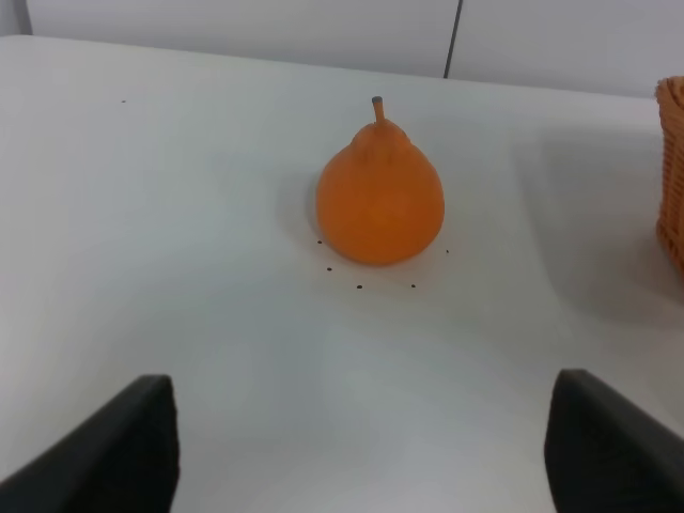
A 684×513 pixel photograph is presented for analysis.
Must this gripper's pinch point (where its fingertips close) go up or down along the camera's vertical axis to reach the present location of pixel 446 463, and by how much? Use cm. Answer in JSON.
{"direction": "down", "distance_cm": 6.4}

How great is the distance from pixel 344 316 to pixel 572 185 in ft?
0.79

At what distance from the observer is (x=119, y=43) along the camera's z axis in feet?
2.20

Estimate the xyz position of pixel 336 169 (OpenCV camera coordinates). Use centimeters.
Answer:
(-0.7, -5.4, 38.5)

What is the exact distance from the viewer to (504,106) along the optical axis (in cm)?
60.8

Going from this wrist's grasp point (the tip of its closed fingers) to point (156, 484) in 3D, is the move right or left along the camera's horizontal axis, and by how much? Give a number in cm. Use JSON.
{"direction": "left", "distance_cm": 3.3}

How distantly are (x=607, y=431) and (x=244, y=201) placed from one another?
14.68 inches

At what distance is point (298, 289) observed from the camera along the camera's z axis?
38.4cm

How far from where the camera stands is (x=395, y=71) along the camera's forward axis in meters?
0.67

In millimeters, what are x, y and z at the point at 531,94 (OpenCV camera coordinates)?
(178, -161, 634)

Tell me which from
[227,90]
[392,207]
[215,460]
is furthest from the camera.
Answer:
[227,90]

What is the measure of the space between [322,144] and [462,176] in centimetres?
11.4

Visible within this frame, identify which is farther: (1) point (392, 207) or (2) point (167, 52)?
(2) point (167, 52)

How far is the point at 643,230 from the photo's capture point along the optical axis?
46.9 cm

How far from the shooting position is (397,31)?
650 millimetres

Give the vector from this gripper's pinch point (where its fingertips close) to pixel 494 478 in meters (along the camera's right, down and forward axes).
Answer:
(0.063, 0.070, 0.175)

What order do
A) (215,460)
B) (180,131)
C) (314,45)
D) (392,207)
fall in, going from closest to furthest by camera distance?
1. (215,460)
2. (392,207)
3. (180,131)
4. (314,45)

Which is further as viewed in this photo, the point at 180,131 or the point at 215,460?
the point at 180,131

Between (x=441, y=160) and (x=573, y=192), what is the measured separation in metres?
0.10

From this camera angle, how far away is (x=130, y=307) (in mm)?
360

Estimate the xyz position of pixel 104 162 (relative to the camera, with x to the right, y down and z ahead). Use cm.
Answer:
(-17.4, -7.0, 46.5)

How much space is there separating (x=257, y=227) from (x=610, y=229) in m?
0.25

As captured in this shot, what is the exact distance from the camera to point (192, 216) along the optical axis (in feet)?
1.40

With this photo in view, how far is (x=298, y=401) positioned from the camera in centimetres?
32.1

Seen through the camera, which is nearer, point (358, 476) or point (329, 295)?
point (358, 476)

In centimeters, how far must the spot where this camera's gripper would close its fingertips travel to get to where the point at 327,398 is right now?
20.5

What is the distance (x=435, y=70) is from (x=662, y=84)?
287 mm
